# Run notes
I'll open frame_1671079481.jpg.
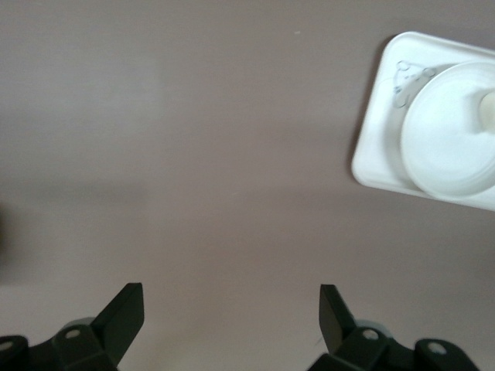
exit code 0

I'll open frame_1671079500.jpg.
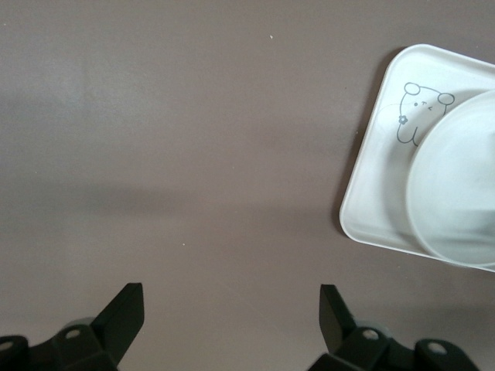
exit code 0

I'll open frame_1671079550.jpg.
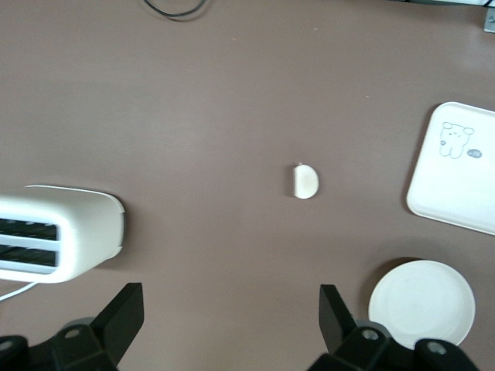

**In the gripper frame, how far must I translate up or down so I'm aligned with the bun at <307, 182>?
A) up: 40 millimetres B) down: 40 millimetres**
A

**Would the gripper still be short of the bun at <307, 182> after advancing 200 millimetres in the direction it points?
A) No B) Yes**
B

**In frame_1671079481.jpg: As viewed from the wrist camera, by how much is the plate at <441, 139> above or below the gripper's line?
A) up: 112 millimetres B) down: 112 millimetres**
A

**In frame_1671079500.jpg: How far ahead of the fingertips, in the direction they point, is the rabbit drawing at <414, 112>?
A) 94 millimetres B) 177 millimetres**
B

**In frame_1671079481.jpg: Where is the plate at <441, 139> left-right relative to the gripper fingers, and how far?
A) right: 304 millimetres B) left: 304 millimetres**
A

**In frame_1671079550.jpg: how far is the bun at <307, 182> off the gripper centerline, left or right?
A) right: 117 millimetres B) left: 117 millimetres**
A

